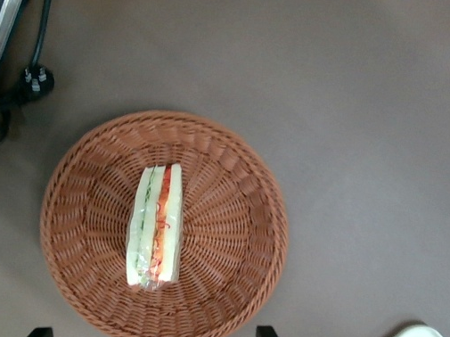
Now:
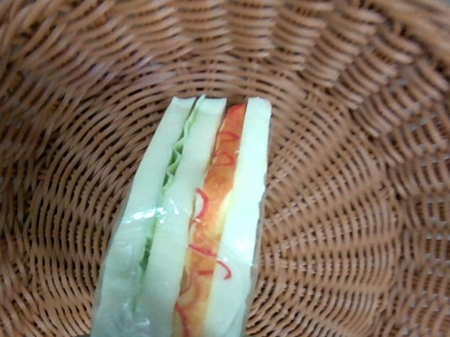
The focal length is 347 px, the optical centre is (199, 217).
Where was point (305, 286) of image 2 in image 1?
[207, 237]
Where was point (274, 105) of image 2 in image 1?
[185, 162]
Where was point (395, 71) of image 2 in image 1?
[224, 149]
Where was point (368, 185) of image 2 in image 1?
[229, 191]
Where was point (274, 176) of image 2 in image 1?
[190, 191]
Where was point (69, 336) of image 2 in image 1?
[107, 272]
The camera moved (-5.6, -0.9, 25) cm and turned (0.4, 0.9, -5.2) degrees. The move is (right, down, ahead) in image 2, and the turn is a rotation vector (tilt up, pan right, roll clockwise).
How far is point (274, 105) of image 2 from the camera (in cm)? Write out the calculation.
Match in image 1: (185, 162)
Lens distortion: small
Corrected for the turn = (185, 162) rotated by (-0.4, -0.9, 5.2) degrees = (184, 163)
Shift in x = 184 − 274 = -90 px
Pixels from centre = 184 − 199 = -15 px
Depth = (focal length × move right − pixels from centre × move ahead) ÷ shift = (347 × (-5.6) − (-15) × 25) ÷ (-90) = (-1943.2 − (-375)) ÷ (-90) = -1568.2 ÷ (-90) = 17.4 cm
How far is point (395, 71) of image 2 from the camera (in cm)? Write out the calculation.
Match in image 1: (224, 149)
Lens distortion: small
Corrected for the turn = (224, 149) rotated by (-0.4, -0.9, 5.2) degrees = (224, 154)
Shift in x = 224 − 395 = -171 px
Pixels from centre = 224 − 199 = 25 px
Depth = (focal length × move right − pixels from centre × move ahead) ÷ shift = (347 × (-5.6) − 25 × 25) ÷ (-171) = (-1943.2 − 625) ÷ (-171) = -2568.2 ÷ (-171) = 15.0 cm
